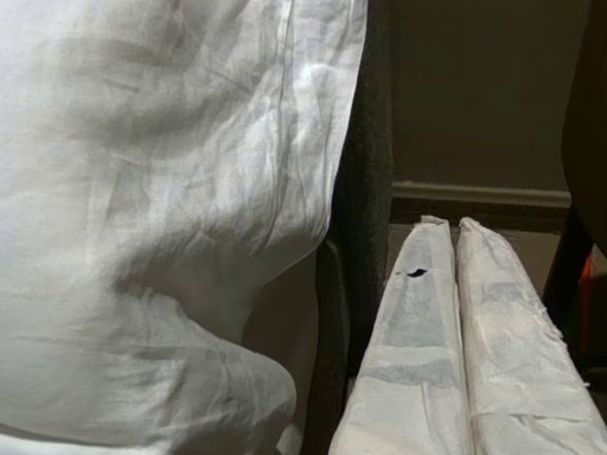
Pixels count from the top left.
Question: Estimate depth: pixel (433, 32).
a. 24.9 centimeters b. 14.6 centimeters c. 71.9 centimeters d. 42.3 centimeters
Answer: c

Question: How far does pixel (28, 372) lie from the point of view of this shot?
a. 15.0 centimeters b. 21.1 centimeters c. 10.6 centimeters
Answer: b

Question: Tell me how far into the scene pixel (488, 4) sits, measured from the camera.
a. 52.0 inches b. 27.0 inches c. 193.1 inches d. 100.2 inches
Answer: b

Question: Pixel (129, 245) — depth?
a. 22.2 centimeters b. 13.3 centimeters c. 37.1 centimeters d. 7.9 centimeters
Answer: a

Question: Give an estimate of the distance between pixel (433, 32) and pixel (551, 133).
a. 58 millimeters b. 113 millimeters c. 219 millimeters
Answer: c

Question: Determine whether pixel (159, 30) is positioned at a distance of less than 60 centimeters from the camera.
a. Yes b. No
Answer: a

